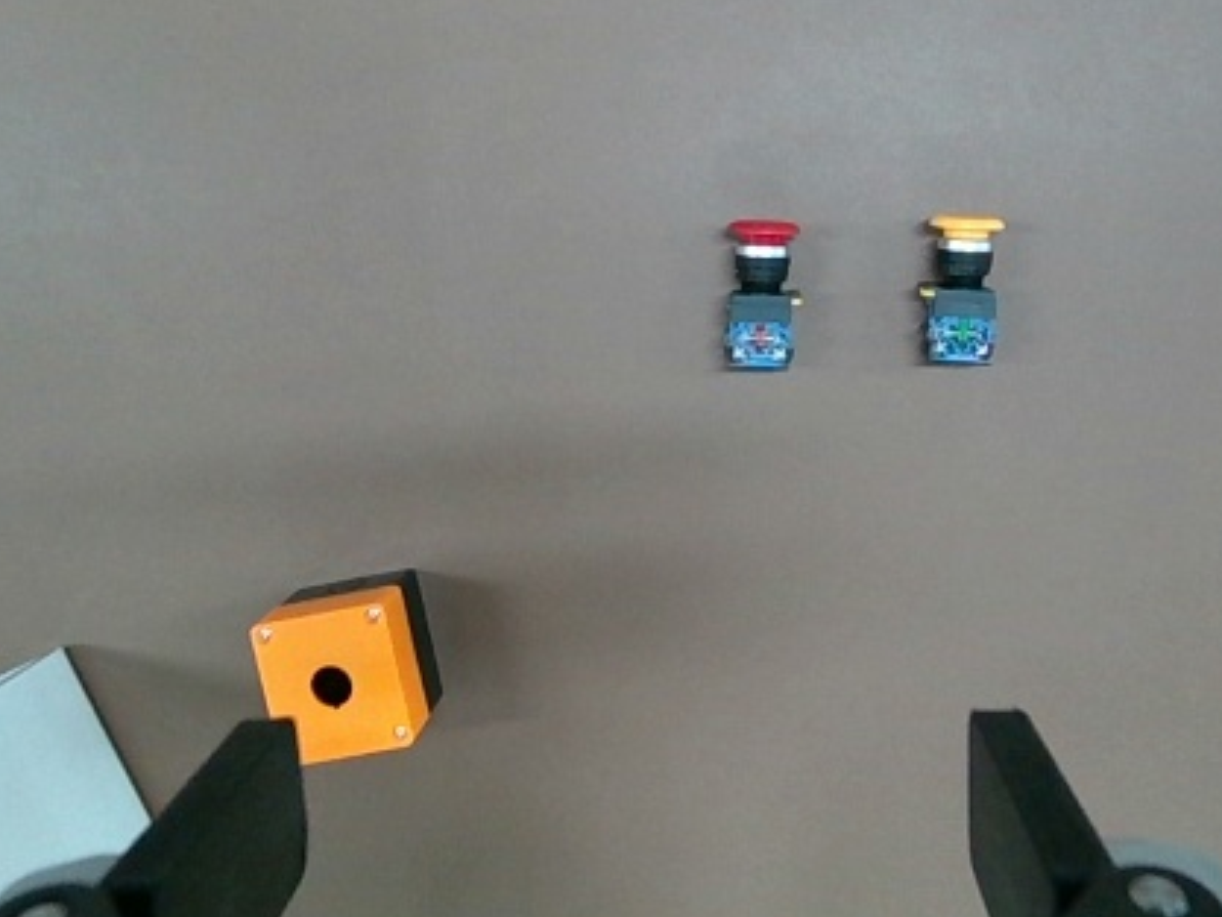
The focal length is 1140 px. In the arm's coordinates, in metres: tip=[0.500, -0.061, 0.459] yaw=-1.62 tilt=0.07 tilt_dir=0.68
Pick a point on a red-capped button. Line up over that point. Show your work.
Red-capped button: at (751, 229)
Going straight down, the gripper lands at: (725, 377)
Offset right in the image ≈ 0.016 m
Offset up in the image ≈ 0.081 m
Image right, in the arm's axes = (cos(yaw), sin(yaw)) = (cos(-1.62), sin(-1.62)) = (-0.049, -0.999)
Image up, in the arm's axes = (-sin(yaw), cos(yaw)) = (0.999, -0.049)
Move = offset right * image right + offset up * image up = 0.016 * (-0.049, -0.999) + 0.081 * (0.999, -0.049) = (0.080, -0.020) m
New position = tip + move = (0.500, -0.061) + (0.080, -0.020) = (0.580, -0.081) m
Length of the move = sqrt(0.080^2 + (-0.020)^2) = 0.082 m
Lined up before the move (within 0.02 m)? 0.082 >= 0.02, so no
